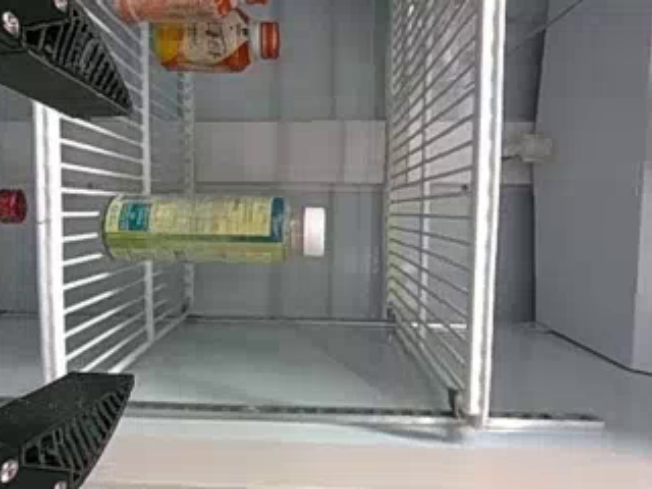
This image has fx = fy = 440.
How far from the camera would you say the green bottle at (196, 227) is? (in centimetres)
Answer: 34.2 centimetres.
If you measured straight from the green bottle at (196, 227) to point (239, 111) with a ruler, what would you get? (in centimetres)
Answer: 32.6 centimetres.
Range to point (569, 265)? (in centimetres)
Answer: 53.9 centimetres.
Of the two, point (239, 111) and point (216, 373), which is closest to the camera?
Answer: Point (216, 373).
